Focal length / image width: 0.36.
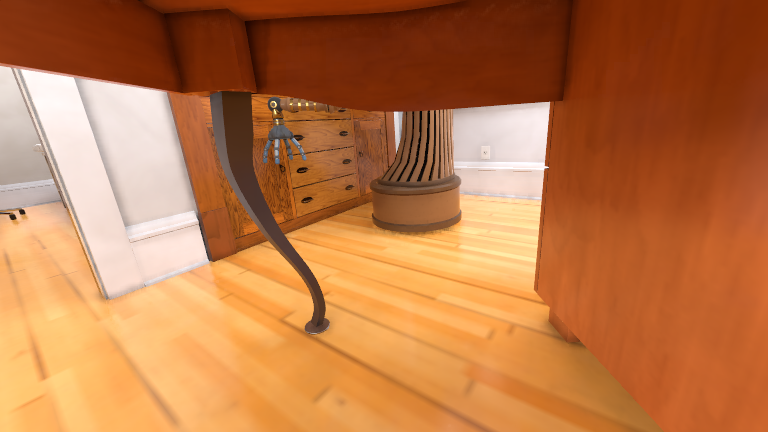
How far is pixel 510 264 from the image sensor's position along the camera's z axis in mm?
1316

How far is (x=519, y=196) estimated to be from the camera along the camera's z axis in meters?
2.36

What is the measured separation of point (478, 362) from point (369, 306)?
1.391ft

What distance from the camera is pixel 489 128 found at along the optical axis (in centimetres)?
237.1

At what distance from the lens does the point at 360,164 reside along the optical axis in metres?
2.44

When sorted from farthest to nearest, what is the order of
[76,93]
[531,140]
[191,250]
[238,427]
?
[531,140], [191,250], [76,93], [238,427]

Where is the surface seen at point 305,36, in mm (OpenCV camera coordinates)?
(-191, -437, 721)

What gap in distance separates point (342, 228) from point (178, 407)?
130.7 centimetres

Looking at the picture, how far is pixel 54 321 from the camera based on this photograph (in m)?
1.13

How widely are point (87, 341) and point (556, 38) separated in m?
1.66

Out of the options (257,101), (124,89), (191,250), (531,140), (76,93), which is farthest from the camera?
(531,140)

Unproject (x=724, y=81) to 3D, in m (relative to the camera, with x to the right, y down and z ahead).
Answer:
(0.442, -0.175, 0.385)

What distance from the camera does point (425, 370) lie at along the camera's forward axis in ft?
2.57

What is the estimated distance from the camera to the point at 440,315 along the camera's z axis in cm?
100.3

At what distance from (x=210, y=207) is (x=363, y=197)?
4.054 feet

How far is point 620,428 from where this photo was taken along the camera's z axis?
23.90 inches

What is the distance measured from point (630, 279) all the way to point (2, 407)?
151.2 cm

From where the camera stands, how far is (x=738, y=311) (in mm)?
386

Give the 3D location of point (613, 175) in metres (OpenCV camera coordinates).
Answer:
(0.452, -0.080, 0.583)

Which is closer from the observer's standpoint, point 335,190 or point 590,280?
point 590,280

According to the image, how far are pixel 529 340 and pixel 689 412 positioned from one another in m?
0.41

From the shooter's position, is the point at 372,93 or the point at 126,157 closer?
the point at 372,93
